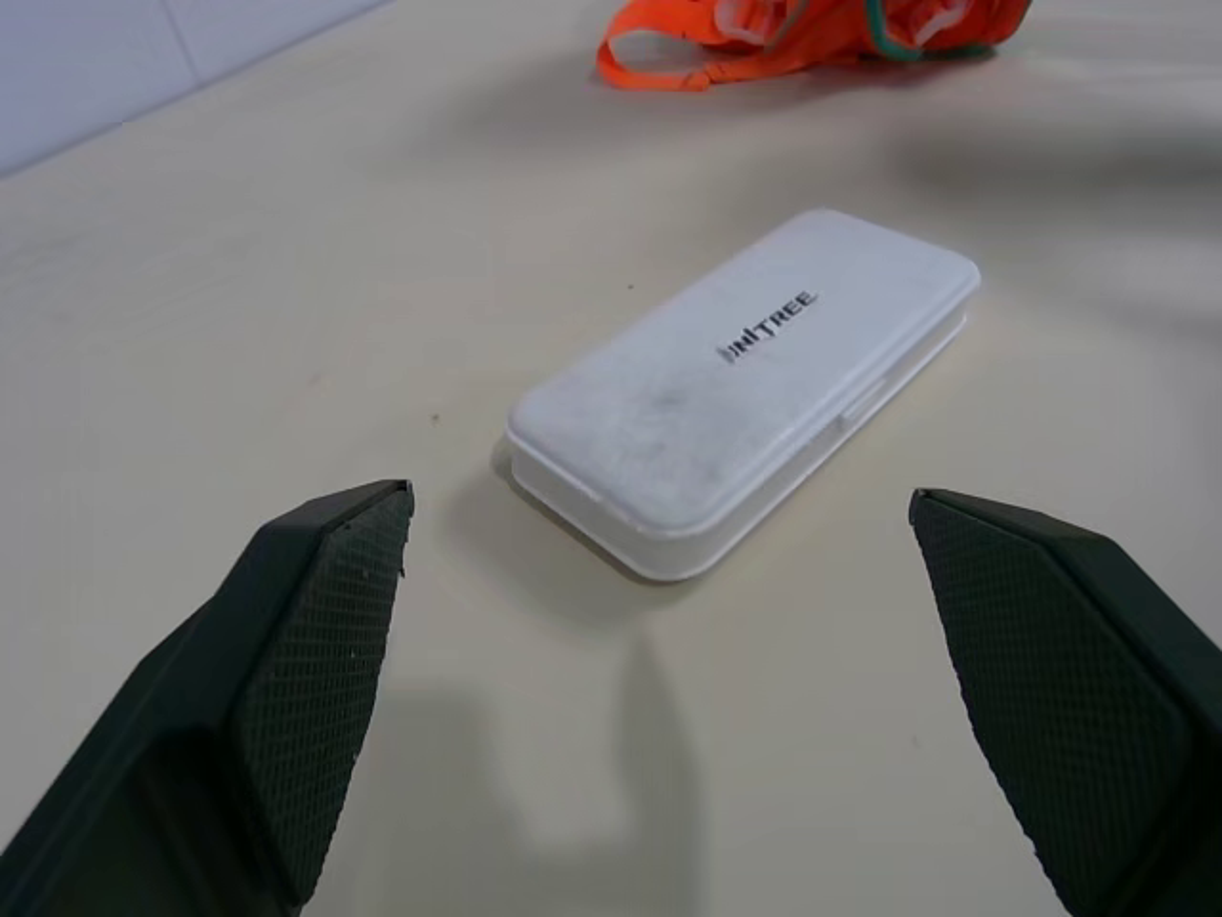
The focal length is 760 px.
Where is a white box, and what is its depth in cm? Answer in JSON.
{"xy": [663, 444], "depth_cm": 19.1}
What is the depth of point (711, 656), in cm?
18.3
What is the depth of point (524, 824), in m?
0.160
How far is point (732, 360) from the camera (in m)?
0.211
